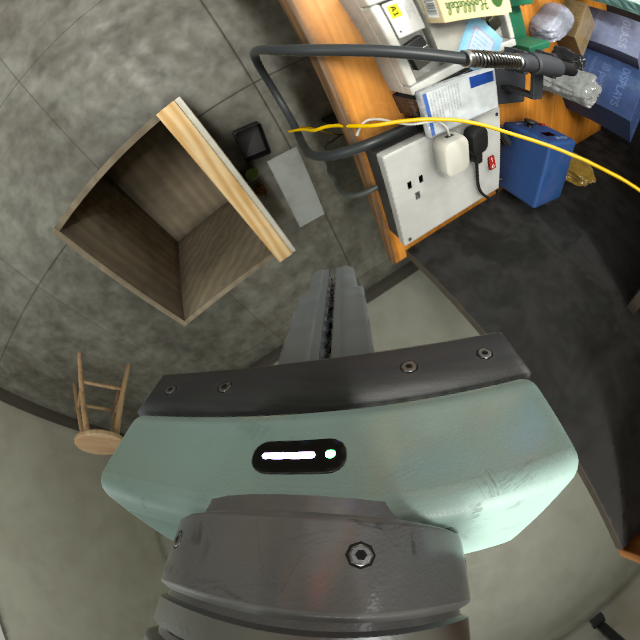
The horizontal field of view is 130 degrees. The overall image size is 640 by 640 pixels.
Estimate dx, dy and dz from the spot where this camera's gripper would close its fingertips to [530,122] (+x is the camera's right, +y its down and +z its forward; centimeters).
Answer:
(33.5, -30.1, 10.5)

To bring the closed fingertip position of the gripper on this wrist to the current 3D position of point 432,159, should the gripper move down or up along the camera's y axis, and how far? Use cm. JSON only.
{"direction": "up", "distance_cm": 17.5}

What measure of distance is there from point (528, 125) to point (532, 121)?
0.043ft

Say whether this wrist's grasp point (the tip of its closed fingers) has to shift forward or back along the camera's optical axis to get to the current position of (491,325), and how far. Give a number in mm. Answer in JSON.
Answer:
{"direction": "forward", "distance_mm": 163}

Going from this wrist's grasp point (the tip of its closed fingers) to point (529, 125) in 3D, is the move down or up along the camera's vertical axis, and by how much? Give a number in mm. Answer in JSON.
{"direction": "up", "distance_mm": 302}

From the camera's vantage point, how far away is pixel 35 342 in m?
0.92

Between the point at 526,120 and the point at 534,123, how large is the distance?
0.048 ft

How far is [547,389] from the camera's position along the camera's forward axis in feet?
0.90

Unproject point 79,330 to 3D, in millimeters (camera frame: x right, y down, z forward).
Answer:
(-1191, 52, 1040)

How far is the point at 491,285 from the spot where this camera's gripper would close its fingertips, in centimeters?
31.5

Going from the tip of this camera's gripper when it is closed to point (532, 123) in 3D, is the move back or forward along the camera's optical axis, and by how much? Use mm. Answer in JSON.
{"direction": "forward", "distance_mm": 104}

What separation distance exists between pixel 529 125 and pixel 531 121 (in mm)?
11

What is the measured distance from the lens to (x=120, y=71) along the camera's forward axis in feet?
1.52

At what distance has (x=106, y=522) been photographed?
1.14 m

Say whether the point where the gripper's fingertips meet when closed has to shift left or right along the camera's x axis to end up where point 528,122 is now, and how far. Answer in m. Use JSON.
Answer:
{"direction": "right", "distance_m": 0.333}

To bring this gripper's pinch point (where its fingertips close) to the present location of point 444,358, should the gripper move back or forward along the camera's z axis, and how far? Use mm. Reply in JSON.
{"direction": "back", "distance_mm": 117}

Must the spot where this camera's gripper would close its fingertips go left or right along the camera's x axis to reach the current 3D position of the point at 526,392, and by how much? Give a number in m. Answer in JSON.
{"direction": "right", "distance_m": 0.034}

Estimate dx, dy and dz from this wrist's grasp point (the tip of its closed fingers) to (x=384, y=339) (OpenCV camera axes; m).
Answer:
(0.357, 0.134, 1.395)

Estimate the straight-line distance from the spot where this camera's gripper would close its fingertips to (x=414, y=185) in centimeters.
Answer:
22.0

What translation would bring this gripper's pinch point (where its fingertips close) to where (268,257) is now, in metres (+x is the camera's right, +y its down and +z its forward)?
(-0.145, -0.140, 0.530)
